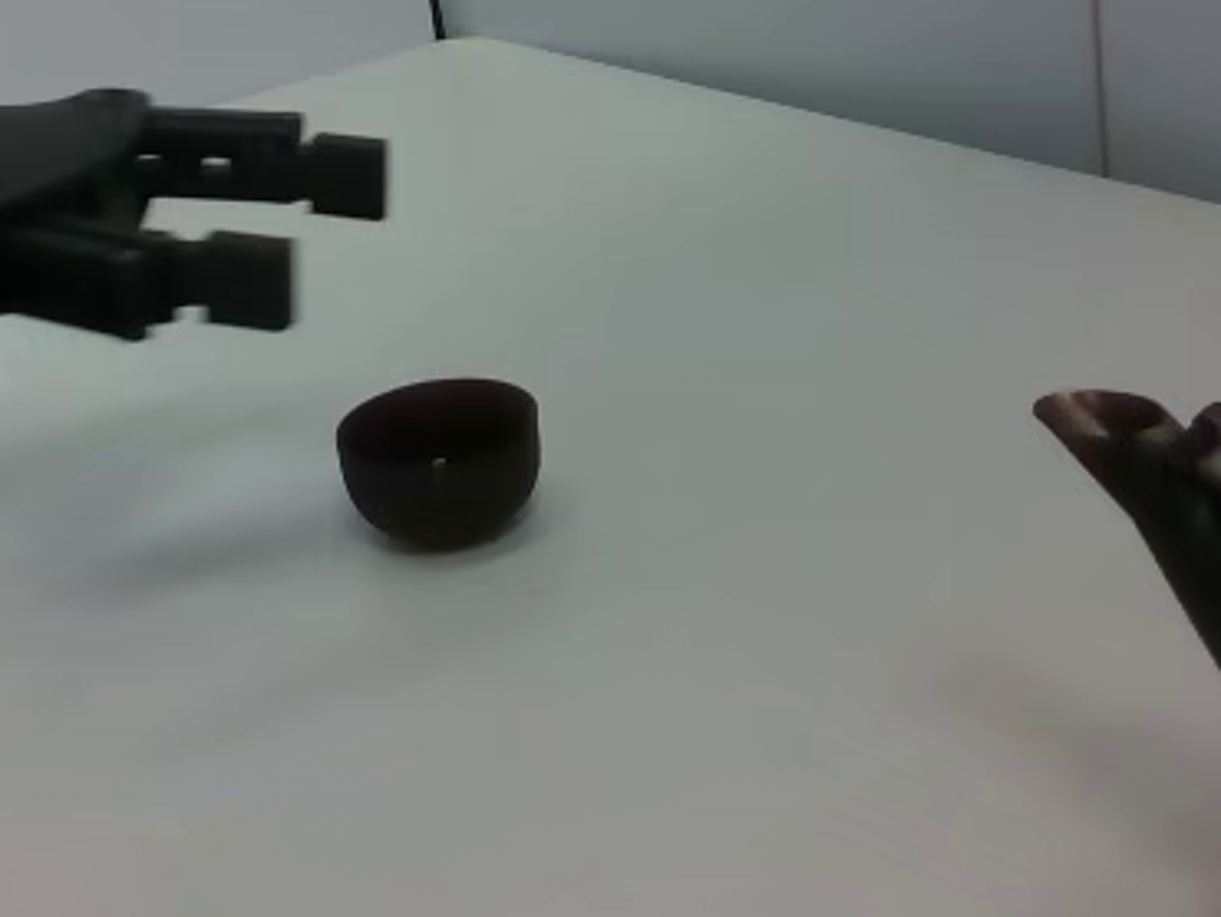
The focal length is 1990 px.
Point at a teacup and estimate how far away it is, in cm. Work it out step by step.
Position in the image: (443, 456)
Edges: (341, 466), (539, 466)
Size in the image = 539 − 341 = 198 px
True size ≈ 4.9 cm
Depth = focal length × true size / size in the image = 1990 × 4.9 / 198 = 49.2 cm
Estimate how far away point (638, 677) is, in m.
0.42
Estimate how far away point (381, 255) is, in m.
0.71
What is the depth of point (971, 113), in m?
0.74
